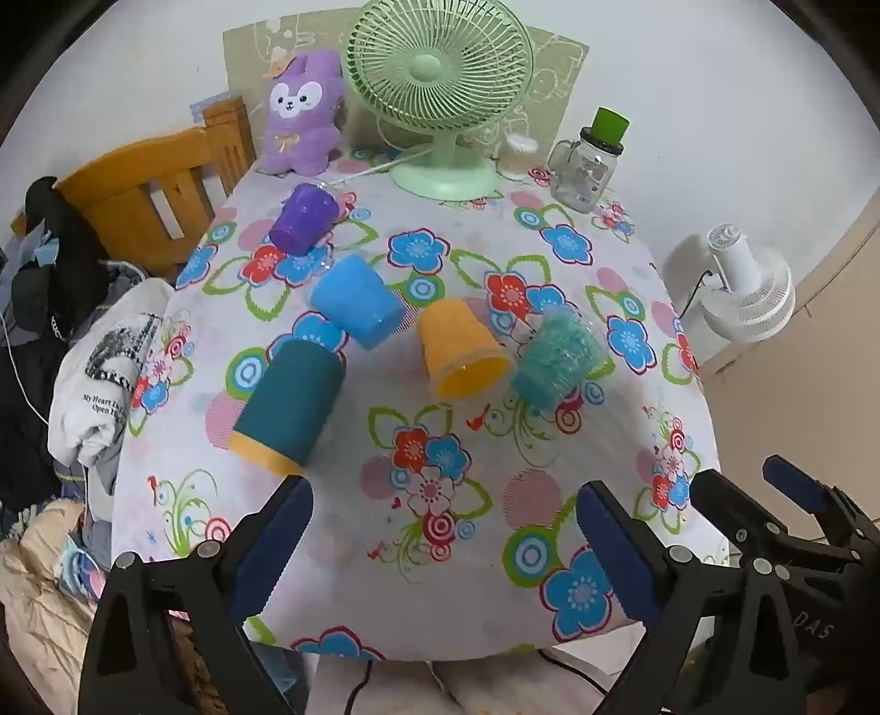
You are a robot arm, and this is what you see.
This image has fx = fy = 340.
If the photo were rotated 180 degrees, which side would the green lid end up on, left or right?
left

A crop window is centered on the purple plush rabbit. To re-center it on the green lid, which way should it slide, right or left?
right

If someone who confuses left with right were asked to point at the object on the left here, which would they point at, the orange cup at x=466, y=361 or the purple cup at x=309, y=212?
the orange cup

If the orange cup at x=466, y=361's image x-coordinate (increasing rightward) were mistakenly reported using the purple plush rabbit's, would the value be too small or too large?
too small

